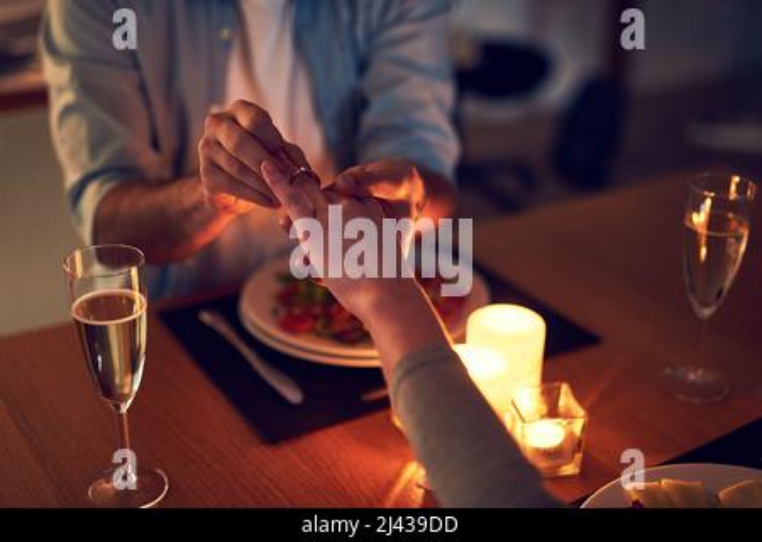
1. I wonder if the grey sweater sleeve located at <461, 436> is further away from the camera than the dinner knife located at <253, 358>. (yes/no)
No.
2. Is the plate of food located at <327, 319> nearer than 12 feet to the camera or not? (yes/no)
Yes.
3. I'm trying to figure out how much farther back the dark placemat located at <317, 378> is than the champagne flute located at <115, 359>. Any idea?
0.7 feet.
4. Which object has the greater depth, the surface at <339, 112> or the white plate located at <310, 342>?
The surface at <339, 112>.
